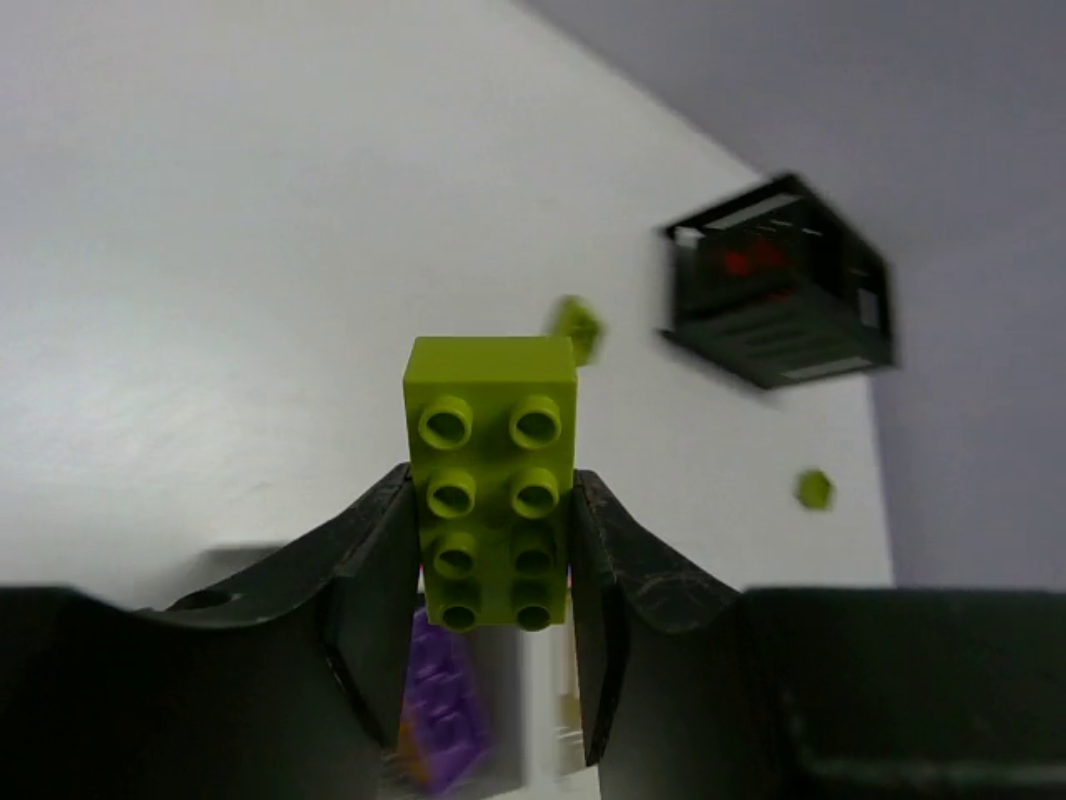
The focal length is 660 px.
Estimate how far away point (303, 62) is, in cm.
39.6
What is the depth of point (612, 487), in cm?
51.0
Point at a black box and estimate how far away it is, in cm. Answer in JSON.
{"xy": [778, 299], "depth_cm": 49.9}
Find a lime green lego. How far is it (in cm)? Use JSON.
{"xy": [490, 404], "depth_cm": 12.2}
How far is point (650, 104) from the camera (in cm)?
65.2
